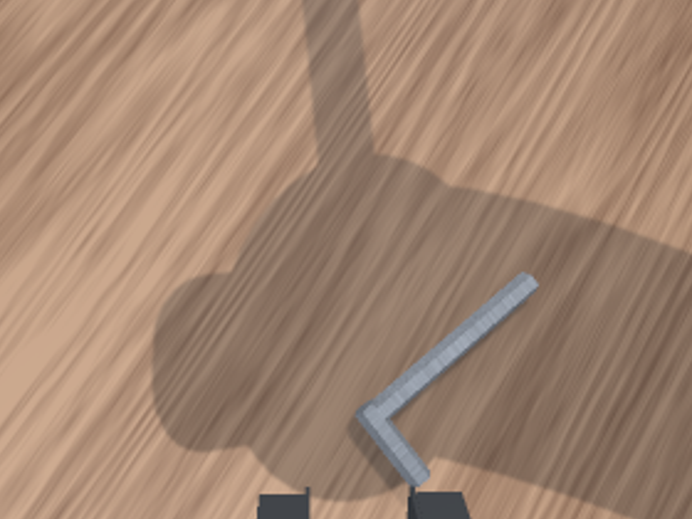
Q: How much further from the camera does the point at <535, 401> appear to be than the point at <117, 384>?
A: ~0.027 meters
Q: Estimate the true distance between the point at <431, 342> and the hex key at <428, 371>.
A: ~0.011 meters
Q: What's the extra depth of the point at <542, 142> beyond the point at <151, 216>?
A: ~0.033 meters
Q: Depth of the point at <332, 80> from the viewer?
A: ~0.176 meters
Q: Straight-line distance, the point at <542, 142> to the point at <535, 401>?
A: ~0.084 meters
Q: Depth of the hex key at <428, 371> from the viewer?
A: ~0.162 meters
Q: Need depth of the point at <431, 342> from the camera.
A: ~0.170 meters
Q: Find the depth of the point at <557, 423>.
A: ~0.176 meters
